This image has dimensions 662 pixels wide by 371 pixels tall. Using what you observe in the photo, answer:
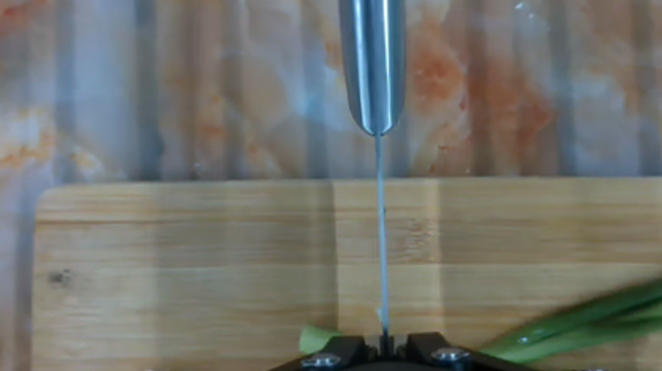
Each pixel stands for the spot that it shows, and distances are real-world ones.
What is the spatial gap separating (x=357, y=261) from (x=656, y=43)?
0.587ft

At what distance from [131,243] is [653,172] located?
247 mm

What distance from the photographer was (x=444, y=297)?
0.323 m

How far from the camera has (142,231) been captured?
338 mm

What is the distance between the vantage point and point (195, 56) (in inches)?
14.04

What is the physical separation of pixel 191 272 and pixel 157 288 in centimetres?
1.7

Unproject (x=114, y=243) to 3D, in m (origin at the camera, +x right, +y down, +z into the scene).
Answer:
(-0.098, 0.026, 0.339)

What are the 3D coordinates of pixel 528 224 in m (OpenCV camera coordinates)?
(0.090, 0.018, 0.321)

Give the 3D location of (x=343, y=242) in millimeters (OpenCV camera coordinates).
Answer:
(6, 26, 329)

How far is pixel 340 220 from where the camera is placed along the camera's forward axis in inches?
13.00

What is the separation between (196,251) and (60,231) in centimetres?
6.3

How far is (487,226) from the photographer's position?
32.3 cm

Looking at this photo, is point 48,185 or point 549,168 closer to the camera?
point 549,168

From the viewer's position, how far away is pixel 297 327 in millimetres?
329

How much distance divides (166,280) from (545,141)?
7.46 inches

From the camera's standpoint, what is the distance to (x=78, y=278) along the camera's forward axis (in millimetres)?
339

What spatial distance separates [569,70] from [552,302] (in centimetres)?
11.2

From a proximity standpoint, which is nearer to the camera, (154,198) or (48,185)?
(154,198)

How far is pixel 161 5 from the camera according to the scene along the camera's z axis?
35.9cm

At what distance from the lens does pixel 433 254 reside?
1.065ft
